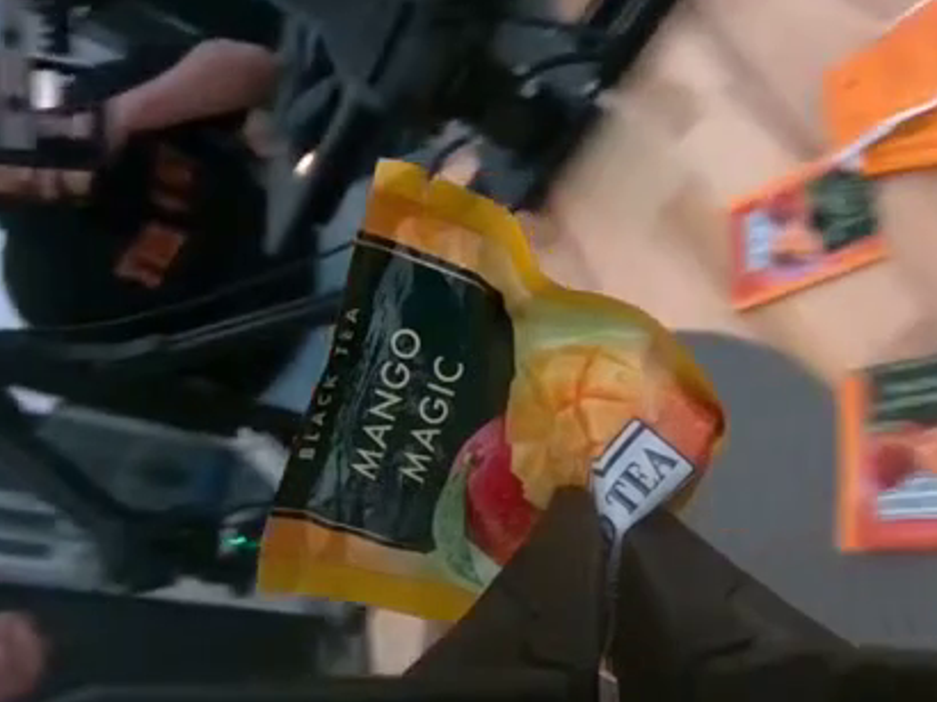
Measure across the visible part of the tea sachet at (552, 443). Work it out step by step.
Real span ≈ 5.7 cm
Endpoints: (324, 372), (688, 486)
Span in pixels = √((688 − 324)² + (486 − 372)²) = 381 px
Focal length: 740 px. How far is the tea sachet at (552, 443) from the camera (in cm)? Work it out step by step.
Distance = focal length × real span / span in pixels = 740 × 5.7 / 381 = 11.1 cm
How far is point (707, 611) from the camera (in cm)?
6.8
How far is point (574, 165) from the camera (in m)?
0.54
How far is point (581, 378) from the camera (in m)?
0.11
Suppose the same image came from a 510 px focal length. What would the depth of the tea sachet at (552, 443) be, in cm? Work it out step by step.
Distance = focal length × real span / span in pixels = 510 × 5.7 / 381 = 7.6 cm
